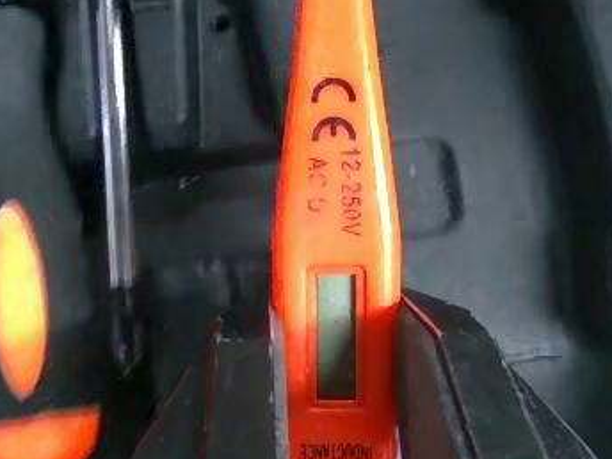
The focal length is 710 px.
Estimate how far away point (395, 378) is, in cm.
9.1
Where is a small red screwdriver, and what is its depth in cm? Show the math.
Position in the image: (335, 297)
Opposite edges: (274, 249), (401, 249)
Span in the image = 401 - 274 = 127 px
True span ~ 1.6 cm
Depth = focal length * true span / span in the image = 710 * 1.6 / 127 = 8.9 cm
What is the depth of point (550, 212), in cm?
13.1
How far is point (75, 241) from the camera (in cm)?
11.8
